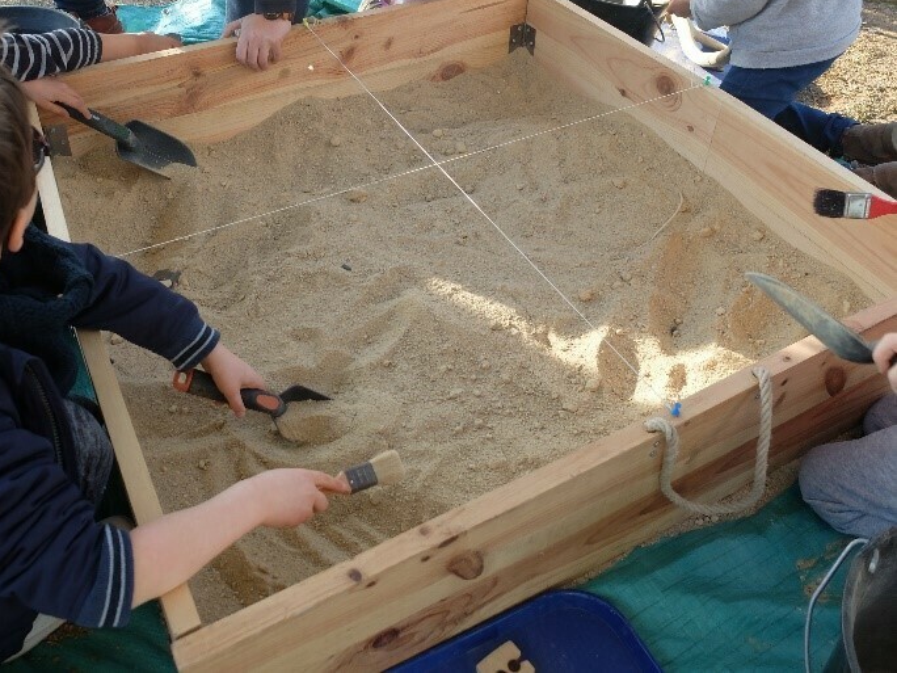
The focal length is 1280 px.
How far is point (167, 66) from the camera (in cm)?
287.6
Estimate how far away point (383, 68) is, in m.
3.174
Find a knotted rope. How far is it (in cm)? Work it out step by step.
Position in the image: (759, 455)
Endpoints: (666, 496), (771, 415)
Size in pixels = sqrt((771 - 666)**2 + (496 - 415)**2) = 133 px
Physical size ~ 20.9 cm
Depth = focal length * physical size / size in pixels = 1280 * 20.9 / 133 = 201.1 cm
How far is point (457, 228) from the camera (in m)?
2.682
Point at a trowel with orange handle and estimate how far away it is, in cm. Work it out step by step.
Position in the image: (251, 398)
Endpoints: (173, 378), (329, 400)
Size in pixels = sqrt((329 - 173)**2 + (400 - 378)**2) = 158 px
Physical size ~ 26.4 cm
Depth = focal length * physical size / size in pixels = 1280 * 26.4 / 158 = 213.9 cm
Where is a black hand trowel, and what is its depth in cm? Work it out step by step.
Position in the image: (816, 320)
Endpoints: (748, 272), (871, 361)
Size in pixels = sqrt((871 - 748)**2 + (361 - 272)**2) = 152 px
Physical size ~ 22.9 cm
Depth = focal length * physical size / size in pixels = 1280 * 22.9 / 152 = 192.8 cm
